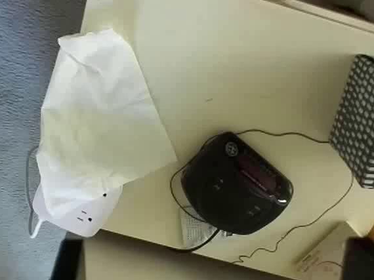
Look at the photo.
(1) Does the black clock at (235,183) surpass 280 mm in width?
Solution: no
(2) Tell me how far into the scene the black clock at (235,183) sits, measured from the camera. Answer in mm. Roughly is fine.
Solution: ~579 mm
